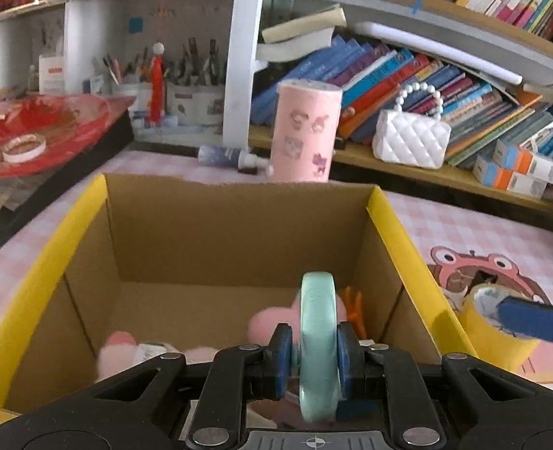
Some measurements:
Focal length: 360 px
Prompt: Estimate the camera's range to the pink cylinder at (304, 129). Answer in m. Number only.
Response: 0.435

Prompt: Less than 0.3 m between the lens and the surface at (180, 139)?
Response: no

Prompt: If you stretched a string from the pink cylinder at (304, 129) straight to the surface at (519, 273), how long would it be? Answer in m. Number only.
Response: 0.349

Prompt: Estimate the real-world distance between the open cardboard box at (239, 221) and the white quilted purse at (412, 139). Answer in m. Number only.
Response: 0.373

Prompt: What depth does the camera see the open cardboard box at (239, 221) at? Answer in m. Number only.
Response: 0.300

